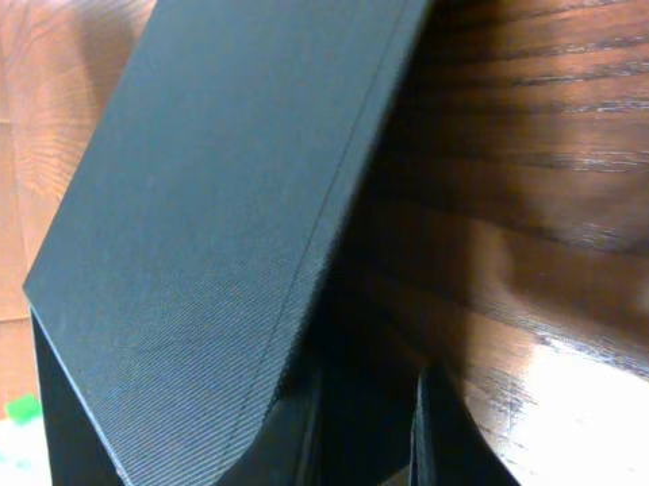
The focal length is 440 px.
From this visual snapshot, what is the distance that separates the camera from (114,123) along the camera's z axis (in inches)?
8.14

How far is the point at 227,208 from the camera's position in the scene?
116 mm

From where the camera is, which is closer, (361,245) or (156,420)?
(156,420)

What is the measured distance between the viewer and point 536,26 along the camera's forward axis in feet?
0.321

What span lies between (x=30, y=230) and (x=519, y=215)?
2.824ft

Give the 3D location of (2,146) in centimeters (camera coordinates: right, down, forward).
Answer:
(-60.1, -18.0, 81.6)

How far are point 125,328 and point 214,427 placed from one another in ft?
0.182

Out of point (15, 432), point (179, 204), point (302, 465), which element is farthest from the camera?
point (15, 432)

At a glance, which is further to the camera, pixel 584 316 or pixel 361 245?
pixel 361 245

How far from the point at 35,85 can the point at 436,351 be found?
0.648 metres

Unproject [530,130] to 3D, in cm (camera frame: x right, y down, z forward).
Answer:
(4.8, -2.7, 10.2)

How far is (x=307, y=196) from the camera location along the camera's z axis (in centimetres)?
9.6

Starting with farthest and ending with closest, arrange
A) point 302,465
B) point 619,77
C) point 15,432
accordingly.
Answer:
point 15,432 > point 619,77 > point 302,465

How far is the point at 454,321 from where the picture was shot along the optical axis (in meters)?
0.124

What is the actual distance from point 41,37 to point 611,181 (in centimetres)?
60.9

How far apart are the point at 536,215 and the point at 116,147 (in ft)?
0.558

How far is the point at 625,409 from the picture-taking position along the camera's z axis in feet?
0.306

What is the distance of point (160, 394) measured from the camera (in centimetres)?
10.8

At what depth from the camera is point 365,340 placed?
15.3 cm

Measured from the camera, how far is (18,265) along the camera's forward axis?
0.853 m

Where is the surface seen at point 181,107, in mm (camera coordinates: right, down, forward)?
(-51, -49, 157)

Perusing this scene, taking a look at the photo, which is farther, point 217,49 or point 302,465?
point 217,49
